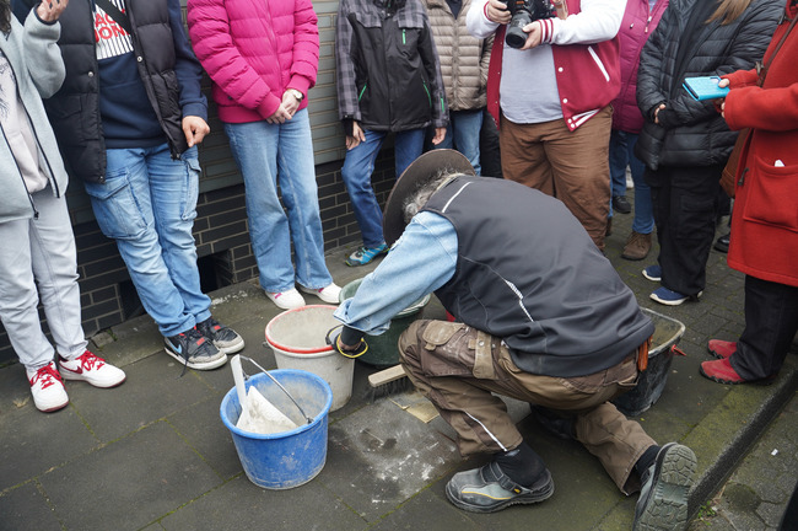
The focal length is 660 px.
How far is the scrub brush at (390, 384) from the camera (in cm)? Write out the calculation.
Edges: (367, 395), (411, 381)
Real size parallel to the image plane: about 24.3 cm
Size in pixels = sqrt((411 - 367)^2 + (395 - 381)^2) = 46 px
Depth = focal length * real size / size in pixels = 660 * 24.3 / 46 = 348.7 cm
